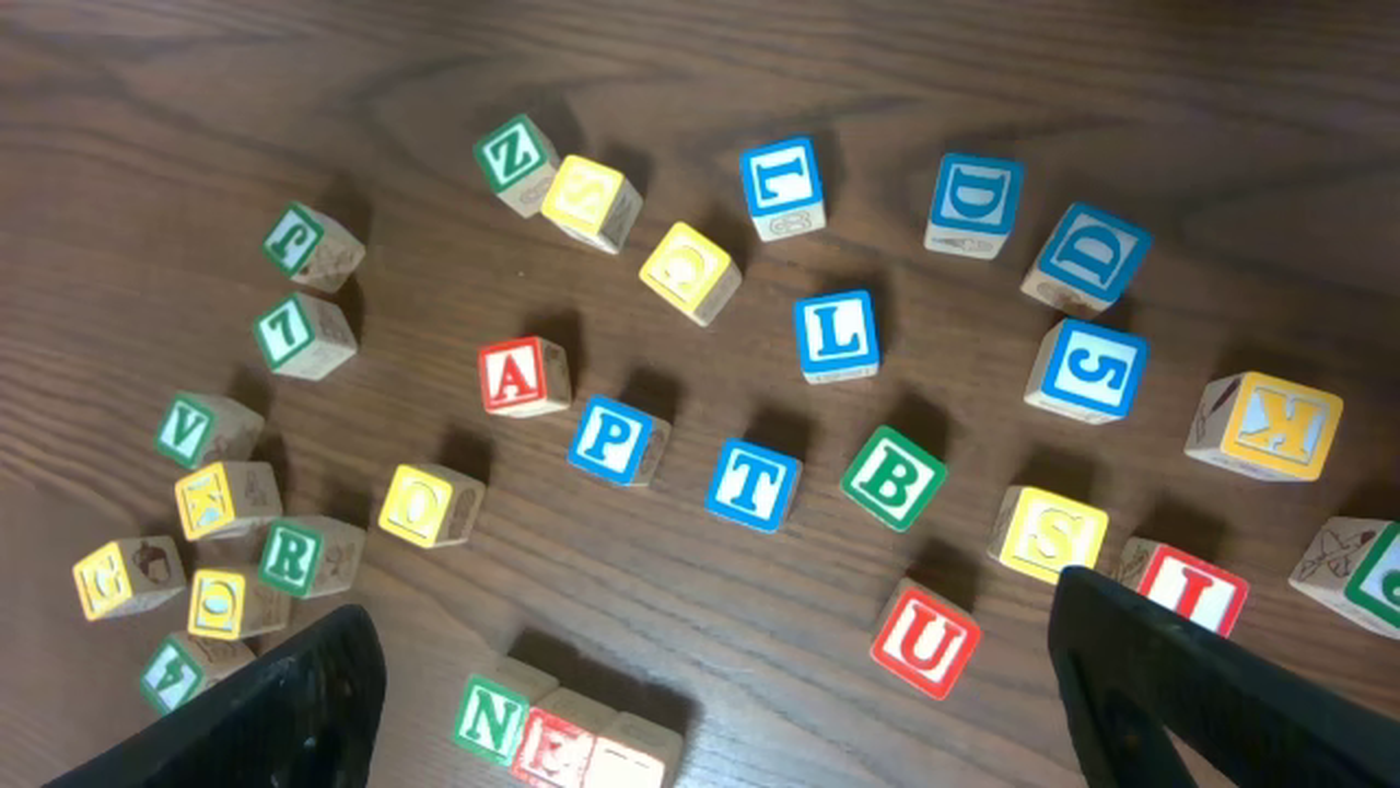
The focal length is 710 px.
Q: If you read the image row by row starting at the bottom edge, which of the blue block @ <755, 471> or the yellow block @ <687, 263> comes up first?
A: the blue block
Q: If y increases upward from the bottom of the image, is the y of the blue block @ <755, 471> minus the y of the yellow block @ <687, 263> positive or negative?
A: negative
